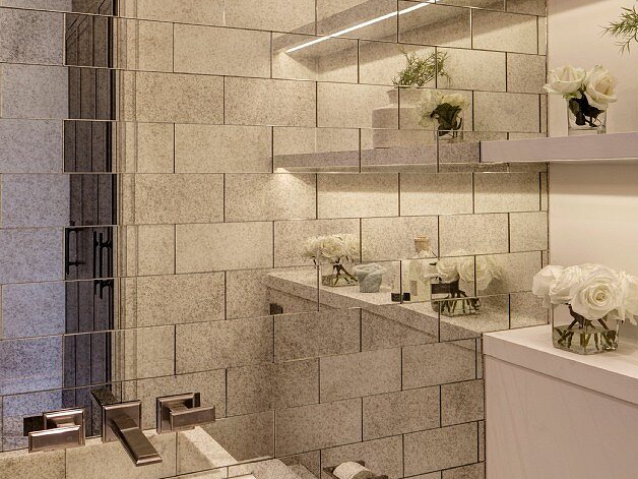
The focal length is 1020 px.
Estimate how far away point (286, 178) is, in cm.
152.4
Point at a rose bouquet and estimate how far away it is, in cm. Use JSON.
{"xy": [587, 304], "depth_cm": 146.8}
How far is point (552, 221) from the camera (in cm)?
175.0
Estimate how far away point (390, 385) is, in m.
1.625
